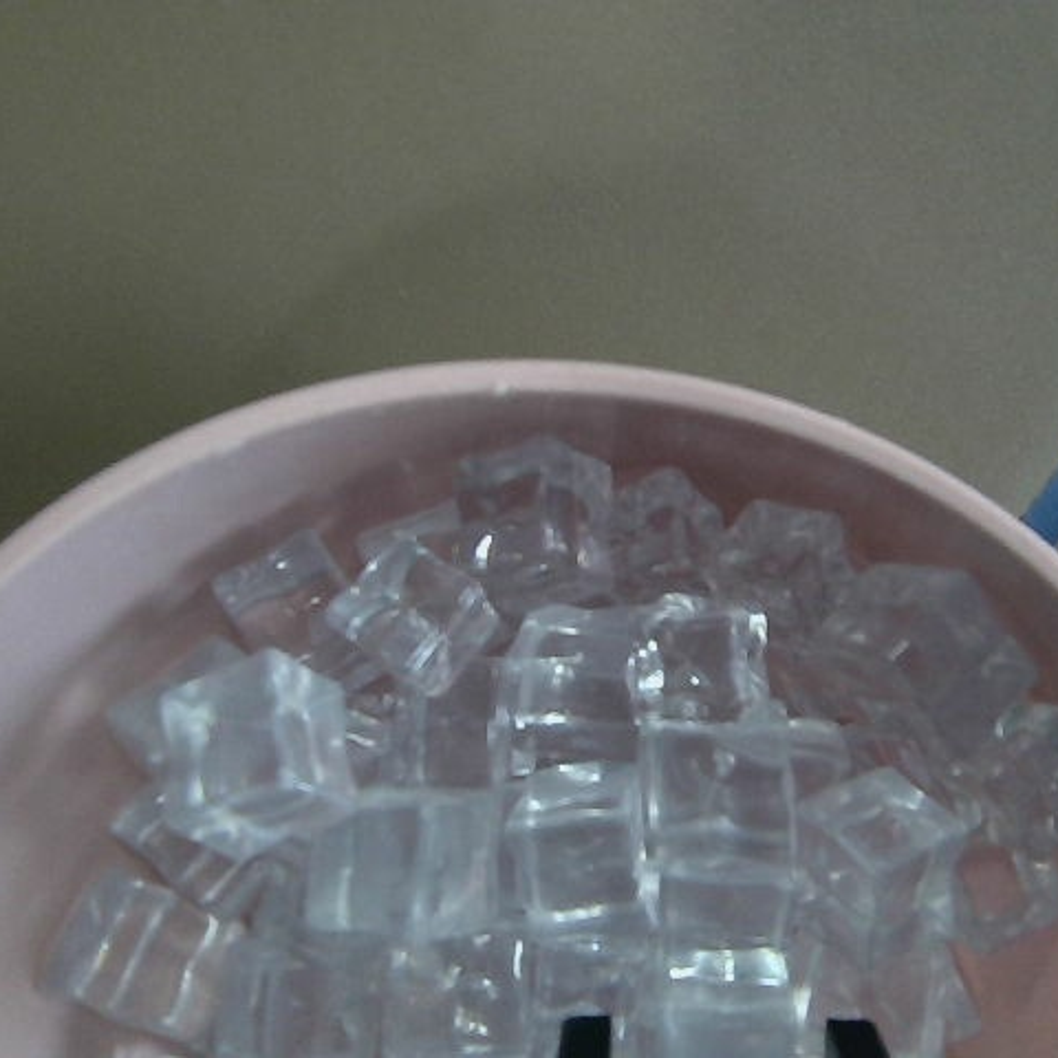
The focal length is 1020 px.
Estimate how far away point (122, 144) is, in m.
0.204
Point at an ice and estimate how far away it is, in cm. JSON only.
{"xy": [258, 759], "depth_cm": 15.3}
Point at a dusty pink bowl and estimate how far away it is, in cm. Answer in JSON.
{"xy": [91, 596], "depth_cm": 14.6}
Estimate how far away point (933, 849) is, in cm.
16.4
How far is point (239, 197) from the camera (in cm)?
20.7
